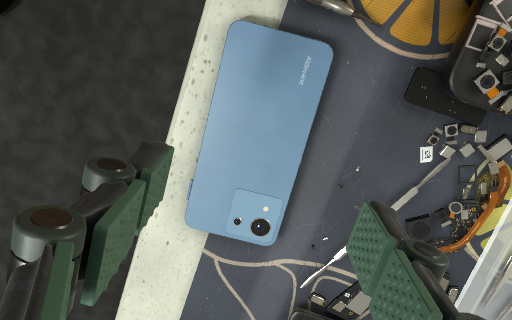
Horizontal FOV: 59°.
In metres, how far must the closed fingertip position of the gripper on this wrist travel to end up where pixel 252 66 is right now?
0.173

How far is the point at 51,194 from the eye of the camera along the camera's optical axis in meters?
1.173

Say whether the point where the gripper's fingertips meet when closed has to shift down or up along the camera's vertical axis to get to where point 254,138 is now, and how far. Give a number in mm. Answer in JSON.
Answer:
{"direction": "up", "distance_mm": 38}

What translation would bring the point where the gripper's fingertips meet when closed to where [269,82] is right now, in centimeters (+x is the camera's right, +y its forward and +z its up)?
(0.7, 15.2, 7.7)

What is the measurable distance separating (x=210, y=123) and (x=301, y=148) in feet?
0.231

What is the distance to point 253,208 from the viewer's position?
351mm

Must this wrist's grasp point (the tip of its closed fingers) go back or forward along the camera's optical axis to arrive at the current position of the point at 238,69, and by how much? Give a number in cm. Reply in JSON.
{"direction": "forward", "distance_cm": 15.0}

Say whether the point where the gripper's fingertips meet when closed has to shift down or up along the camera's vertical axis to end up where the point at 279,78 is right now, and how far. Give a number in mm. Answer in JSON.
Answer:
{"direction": "up", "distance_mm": 80}

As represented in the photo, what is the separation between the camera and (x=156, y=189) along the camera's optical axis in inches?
6.37

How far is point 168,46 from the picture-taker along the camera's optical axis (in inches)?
41.25

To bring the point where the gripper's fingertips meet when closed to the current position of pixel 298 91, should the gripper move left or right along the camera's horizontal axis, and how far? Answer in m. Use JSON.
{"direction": "right", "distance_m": 0.028}

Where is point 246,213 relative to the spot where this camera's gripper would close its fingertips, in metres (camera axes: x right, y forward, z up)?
(-0.010, 0.184, -0.020)

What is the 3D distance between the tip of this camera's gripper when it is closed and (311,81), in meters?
0.174

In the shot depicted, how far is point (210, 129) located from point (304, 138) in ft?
0.230

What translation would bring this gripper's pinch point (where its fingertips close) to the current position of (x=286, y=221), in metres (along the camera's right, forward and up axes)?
(0.022, 0.194, -0.028)

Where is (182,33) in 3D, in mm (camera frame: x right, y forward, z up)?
(-170, 1038, 293)

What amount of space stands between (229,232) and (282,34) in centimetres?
15.8

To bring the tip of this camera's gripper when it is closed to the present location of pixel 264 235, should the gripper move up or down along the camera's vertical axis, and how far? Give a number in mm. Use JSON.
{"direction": "down", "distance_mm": 38}

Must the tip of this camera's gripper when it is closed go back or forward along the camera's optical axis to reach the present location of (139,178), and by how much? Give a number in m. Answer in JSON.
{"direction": "back", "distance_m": 0.019}

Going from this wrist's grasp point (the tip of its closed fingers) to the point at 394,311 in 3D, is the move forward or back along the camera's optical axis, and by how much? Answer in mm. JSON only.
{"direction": "back", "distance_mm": 35}
